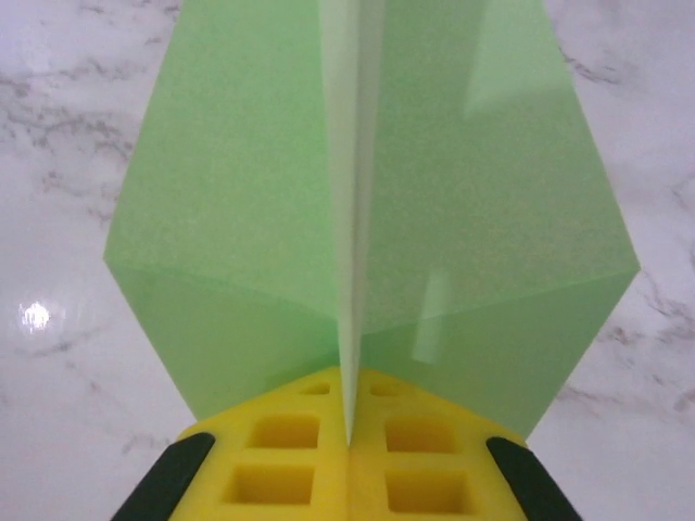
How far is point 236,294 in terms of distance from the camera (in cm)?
7.8

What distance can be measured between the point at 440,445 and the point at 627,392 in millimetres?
144

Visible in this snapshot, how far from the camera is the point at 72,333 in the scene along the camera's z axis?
138 millimetres

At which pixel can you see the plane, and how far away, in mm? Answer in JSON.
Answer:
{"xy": [240, 217], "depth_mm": 82}

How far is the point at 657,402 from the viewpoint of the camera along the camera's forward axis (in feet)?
0.563

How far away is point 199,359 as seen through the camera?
0.094 m

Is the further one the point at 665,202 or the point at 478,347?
the point at 665,202

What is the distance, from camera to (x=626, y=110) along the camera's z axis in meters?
0.172

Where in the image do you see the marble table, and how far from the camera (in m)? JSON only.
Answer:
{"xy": [65, 142], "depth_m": 0.138}

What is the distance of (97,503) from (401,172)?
145 mm

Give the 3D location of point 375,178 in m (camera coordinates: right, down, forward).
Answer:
(0.006, -0.016, 0.084)

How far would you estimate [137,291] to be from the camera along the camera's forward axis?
0.265 ft

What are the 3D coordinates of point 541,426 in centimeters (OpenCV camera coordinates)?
(7.6, 6.5, 16.3)

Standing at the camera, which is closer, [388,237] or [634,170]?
[388,237]

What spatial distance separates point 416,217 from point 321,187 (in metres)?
0.019

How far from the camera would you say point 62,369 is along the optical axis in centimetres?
13.7

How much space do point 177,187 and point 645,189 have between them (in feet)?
0.592

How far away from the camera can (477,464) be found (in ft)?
0.185

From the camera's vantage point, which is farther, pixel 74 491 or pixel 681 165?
pixel 681 165
